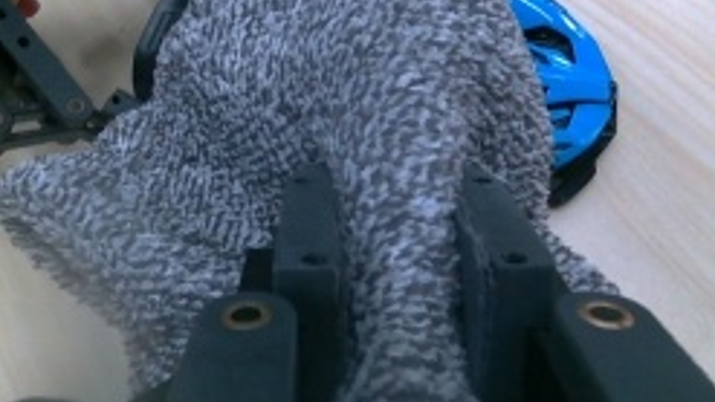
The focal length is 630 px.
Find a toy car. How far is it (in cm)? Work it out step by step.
Pixel: (568, 62)
Edge pixels: (554, 1), (590, 177)
Apparent size = √((590 - 554)² + (177 - 1)²) = 180 px
Physical size ≈ 5.8 cm
Depth = focal length · physical size / apparent size = 630 · 5.8 / 180 = 20.3 cm
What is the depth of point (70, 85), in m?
0.182
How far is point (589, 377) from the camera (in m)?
0.060
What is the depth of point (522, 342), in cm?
7.3
